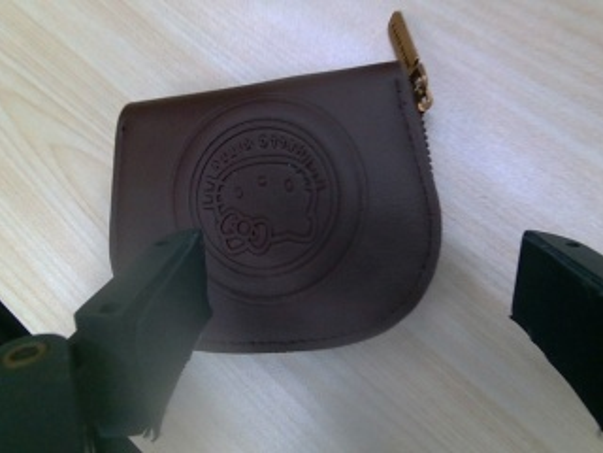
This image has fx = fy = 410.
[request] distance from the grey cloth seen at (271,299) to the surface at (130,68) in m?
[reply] not in this picture
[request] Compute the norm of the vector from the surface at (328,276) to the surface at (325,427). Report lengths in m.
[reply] 0.065 m
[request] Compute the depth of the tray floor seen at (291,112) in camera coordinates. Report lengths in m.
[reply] not in the image
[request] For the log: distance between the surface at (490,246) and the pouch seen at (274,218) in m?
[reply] 0.074 m
